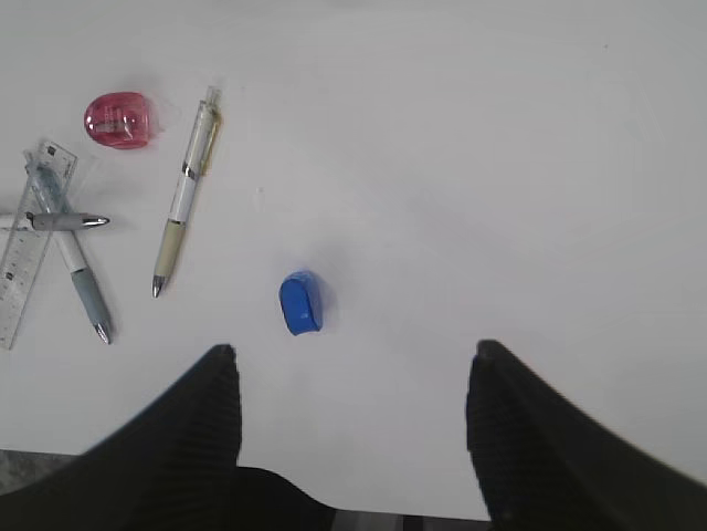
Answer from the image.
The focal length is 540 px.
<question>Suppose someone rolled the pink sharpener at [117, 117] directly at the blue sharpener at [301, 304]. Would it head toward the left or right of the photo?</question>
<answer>right</answer>
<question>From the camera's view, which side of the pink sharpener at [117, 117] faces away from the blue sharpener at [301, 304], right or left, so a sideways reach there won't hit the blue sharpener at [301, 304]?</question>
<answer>left</answer>
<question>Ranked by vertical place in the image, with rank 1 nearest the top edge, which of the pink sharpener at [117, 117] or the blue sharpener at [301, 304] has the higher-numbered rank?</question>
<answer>the blue sharpener</answer>
